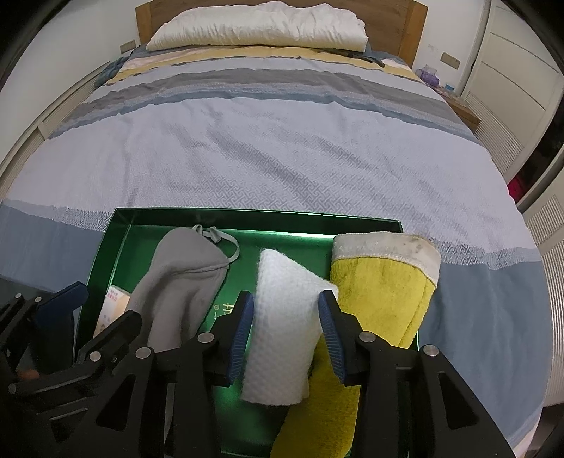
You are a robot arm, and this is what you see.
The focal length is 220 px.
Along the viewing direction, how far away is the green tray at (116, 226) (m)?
Approximately 0.218 m
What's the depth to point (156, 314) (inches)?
Approximately 6.5 in
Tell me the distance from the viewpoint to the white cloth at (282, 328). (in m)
Approximately 0.118 m
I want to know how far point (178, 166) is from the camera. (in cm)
Approximately 30.2 cm
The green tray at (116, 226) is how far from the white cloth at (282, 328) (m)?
Approximately 0.240 m
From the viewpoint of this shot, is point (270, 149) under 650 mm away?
Yes
